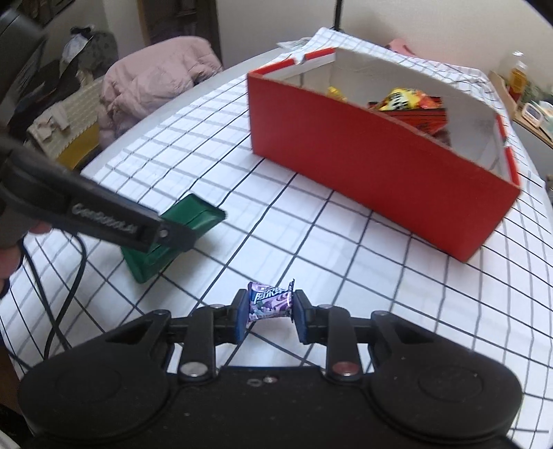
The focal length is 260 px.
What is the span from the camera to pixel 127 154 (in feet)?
1.10

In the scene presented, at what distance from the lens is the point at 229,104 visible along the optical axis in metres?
0.41

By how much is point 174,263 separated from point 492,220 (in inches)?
11.34

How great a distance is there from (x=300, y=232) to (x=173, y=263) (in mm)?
122

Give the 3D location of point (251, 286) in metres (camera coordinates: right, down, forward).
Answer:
(-0.012, 0.031, 0.154)

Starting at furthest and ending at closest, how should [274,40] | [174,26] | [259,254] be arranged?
[174,26] → [274,40] → [259,254]

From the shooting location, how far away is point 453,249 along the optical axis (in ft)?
0.70

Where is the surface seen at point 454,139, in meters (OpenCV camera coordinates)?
(0.282, -0.148, 0.303)

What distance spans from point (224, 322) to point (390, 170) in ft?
0.61

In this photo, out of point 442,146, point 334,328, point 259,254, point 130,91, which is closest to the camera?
point 334,328

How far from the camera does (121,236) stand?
0.10 meters

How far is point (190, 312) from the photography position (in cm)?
19.6

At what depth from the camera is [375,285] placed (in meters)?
0.21

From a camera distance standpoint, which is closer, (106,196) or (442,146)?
(106,196)

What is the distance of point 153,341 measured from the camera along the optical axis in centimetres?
6.8

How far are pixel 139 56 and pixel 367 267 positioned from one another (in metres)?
1.18

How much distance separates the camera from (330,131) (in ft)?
0.71

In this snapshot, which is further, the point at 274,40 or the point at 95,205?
the point at 274,40

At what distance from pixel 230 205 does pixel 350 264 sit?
0.13 m

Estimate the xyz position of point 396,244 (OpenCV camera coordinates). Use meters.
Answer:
(0.122, 0.008, 0.232)

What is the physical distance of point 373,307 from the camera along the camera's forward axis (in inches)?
7.70

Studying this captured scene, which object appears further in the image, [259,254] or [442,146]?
[259,254]

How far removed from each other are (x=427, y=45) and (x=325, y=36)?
434 mm
